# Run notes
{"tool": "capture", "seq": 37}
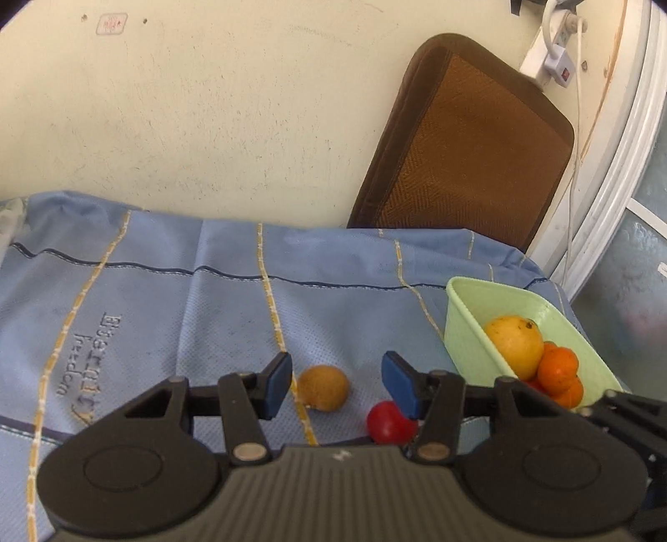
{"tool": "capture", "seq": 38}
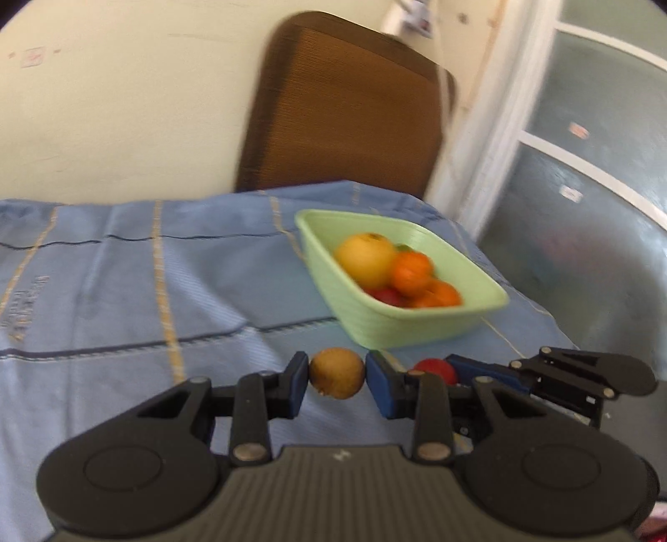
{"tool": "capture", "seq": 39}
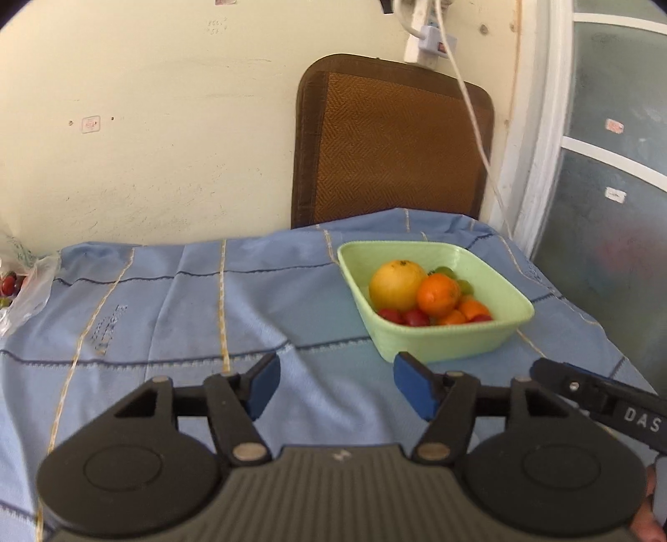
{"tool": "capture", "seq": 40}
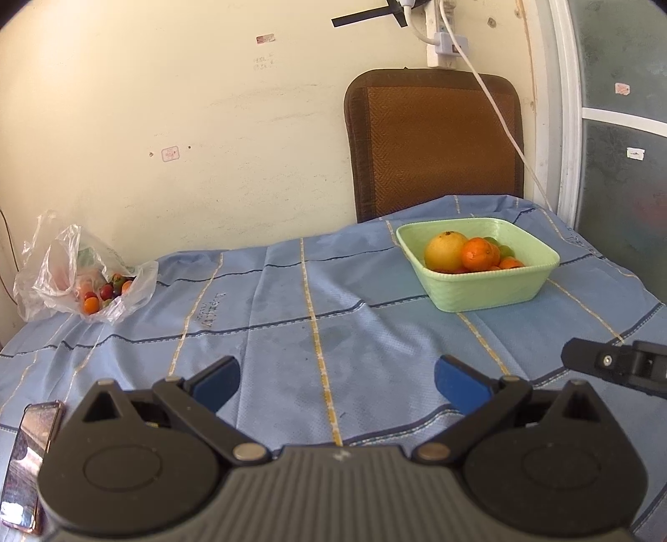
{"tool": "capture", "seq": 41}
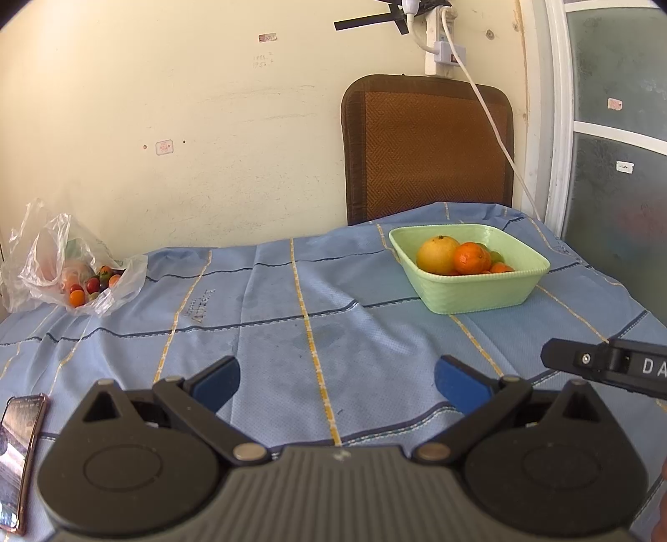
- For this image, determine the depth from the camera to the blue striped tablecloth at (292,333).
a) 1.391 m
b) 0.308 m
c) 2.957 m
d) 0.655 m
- b
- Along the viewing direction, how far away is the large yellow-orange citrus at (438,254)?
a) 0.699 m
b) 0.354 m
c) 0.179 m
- b
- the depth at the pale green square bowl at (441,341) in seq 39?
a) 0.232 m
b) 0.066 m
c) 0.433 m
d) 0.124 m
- a
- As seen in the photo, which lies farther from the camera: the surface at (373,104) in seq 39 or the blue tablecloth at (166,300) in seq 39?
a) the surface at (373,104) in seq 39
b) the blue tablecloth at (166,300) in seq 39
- a
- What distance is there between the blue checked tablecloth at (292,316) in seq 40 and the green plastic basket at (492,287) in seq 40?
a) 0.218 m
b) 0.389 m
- a
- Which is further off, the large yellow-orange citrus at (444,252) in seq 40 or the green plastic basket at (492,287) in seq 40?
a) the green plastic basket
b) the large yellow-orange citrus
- b
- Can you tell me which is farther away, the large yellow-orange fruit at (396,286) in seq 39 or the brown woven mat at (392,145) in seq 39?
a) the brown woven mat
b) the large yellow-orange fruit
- a
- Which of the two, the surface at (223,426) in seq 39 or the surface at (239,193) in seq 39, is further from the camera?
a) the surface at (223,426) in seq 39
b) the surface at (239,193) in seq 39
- b
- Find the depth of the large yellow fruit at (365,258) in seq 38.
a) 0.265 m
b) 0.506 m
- a
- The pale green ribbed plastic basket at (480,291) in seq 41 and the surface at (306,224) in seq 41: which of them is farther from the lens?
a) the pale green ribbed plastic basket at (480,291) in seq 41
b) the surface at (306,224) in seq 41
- b
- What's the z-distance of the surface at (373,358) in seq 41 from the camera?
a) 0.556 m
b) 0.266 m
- b
